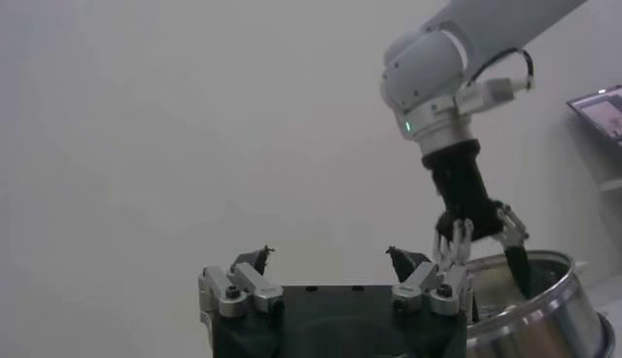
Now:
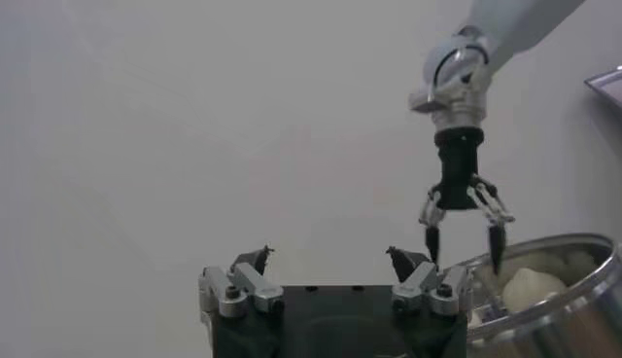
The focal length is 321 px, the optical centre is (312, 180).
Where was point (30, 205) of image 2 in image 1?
[15, 192]
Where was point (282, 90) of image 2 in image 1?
[275, 92]
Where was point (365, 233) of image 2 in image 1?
[349, 238]
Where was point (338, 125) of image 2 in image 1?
[329, 129]
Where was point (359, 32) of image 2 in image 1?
[354, 40]
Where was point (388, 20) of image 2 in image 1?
[383, 30]
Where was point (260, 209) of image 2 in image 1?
[247, 208]
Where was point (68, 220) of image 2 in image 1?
[53, 208]
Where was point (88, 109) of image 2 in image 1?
[80, 98]
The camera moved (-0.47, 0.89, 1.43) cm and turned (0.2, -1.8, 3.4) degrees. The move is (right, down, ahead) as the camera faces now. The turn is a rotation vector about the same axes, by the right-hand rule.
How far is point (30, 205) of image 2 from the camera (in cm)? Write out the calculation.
Match in image 1: (15, 192)
Lens distortion: small
Corrected for the turn = (15, 192) rotated by (-0.2, 1.8, -3.4) degrees = (34, 210)
Disparity in y = 210 - 205 = 5 px, too small to triangulate
Depth ≈ 64.1 cm
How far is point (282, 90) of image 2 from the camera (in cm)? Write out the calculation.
Match in image 1: (275, 92)
Lens distortion: small
Corrected for the turn = (275, 92) rotated by (-0.2, 1.8, -3.4) degrees = (280, 96)
Disparity in y = 96 - 90 = 6 px, too small to triangulate
Depth ≈ 76.2 cm
